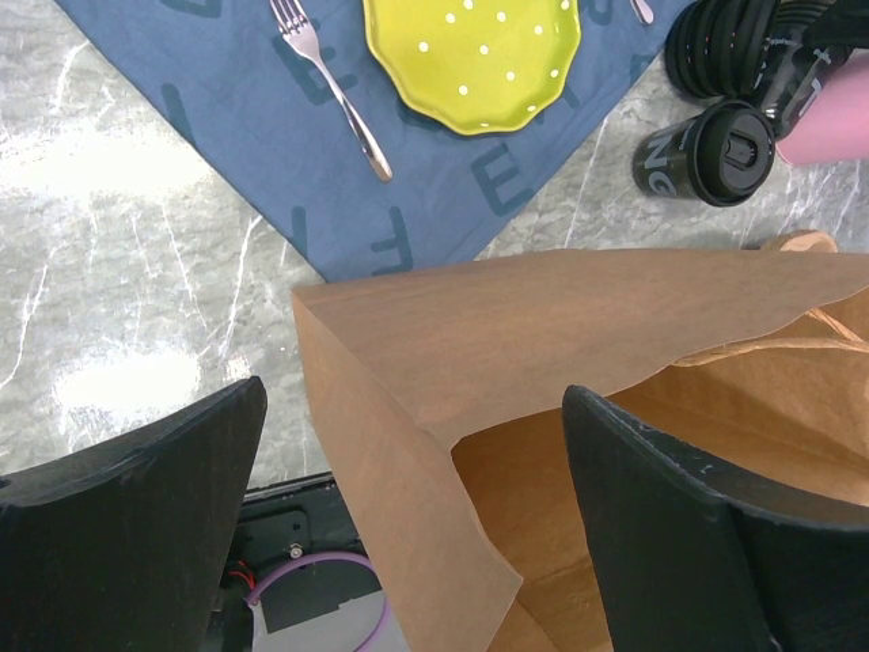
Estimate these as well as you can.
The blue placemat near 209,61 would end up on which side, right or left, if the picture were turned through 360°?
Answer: Left
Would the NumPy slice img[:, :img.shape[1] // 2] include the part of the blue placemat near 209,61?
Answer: Yes
